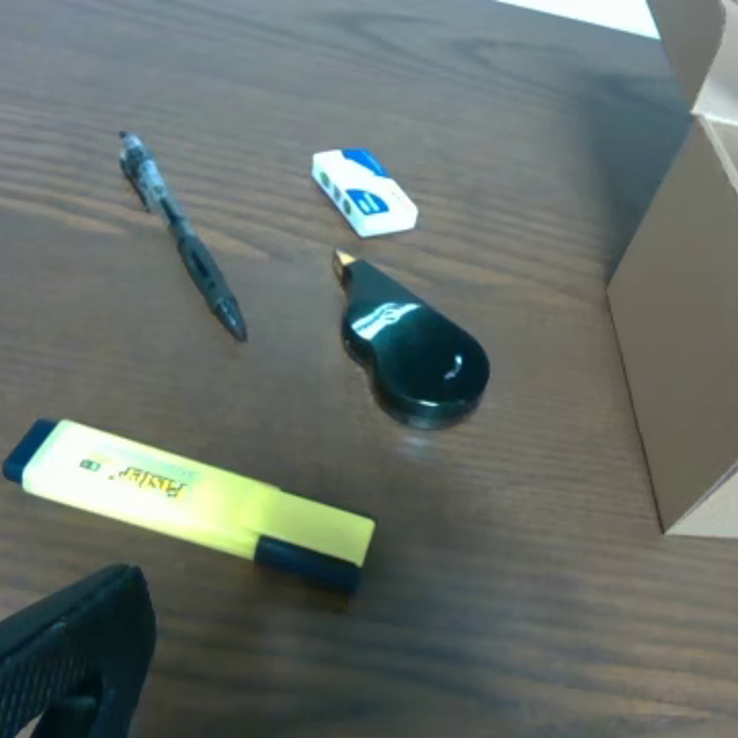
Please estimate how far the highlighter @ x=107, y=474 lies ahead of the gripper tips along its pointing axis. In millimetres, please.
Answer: Close to 100 millimetres.
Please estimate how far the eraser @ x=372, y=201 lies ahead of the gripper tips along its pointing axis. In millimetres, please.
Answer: Close to 247 millimetres.
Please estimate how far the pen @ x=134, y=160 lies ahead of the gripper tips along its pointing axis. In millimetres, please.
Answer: Close to 249 millimetres.
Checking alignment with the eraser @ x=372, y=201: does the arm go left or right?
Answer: I'd say left.
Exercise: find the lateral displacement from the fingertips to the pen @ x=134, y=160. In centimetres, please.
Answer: Just about 15 centimetres to the left.
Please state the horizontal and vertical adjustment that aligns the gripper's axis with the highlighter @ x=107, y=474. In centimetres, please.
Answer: You'd move 11 centimetres to the left and 5 centimetres down.
